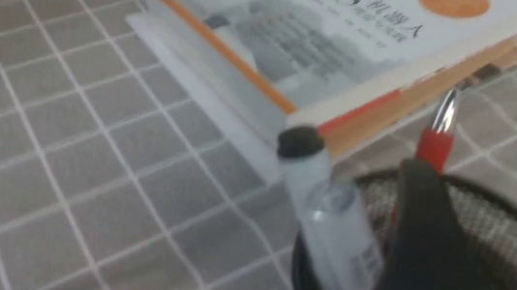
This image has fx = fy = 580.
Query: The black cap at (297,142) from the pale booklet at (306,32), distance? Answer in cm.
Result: about 22.5 centimeters
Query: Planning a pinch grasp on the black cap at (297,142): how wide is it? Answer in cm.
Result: about 1.4 centimeters
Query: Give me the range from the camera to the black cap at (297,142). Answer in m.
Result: about 0.181 meters
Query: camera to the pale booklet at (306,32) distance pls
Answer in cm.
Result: about 39.9 centimeters
